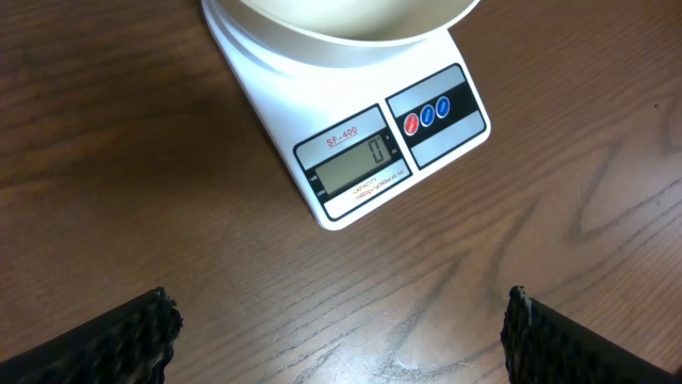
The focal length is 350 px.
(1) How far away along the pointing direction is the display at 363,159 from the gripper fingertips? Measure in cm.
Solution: The display at 363,159 is 14.6 centimetres ahead.
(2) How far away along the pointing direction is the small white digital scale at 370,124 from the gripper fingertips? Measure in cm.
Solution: The small white digital scale at 370,124 is 15.7 centimetres ahead.
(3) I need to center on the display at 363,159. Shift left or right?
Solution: That's right.
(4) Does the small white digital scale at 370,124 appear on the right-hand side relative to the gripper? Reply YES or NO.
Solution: YES
